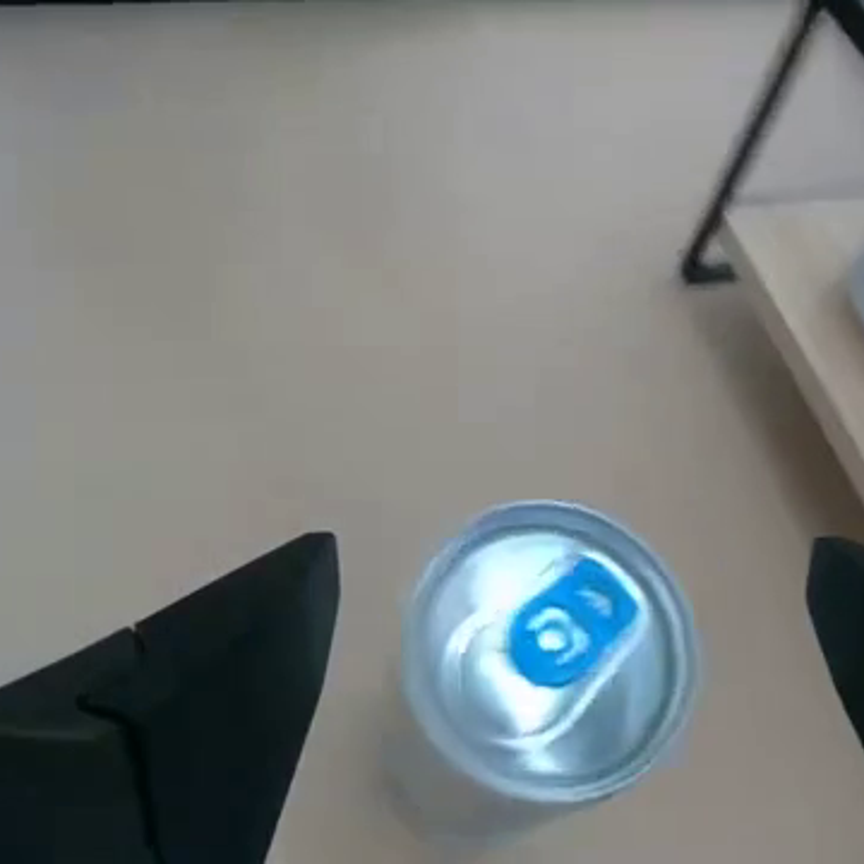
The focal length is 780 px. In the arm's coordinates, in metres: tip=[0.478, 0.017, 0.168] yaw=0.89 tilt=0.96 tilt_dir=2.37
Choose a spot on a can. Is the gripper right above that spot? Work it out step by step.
Can: pixel (546, 646)
Going straight down, the gripper lands at: (541, 646)
Error right in the image ≈ 0.001 m
Error up in the image ≈ 0.001 m
Image right, in the arm's axes = (cos(yaw), sin(yaw)) = (cos(0.89), sin(0.89)) = (0.629, 0.777)
Image up, in the arm's axes = (-sin(yaw), cos(yaw)) = (-0.777, 0.629)
Move = error right × image right + error up × image up = 0.001 × (0.629, 0.777) + 0.001 × (-0.777, 0.629) = (0.000, 0.001) m
Goal = tip + move = (0.478, 0.017) + (0.000, 0.001) = (0.478, 0.018) m
Length of the move = √(0.000² + 0.001²) = 0.001 m
Lined up (within 0.02 m)? 0.001 < 0.02, so yes
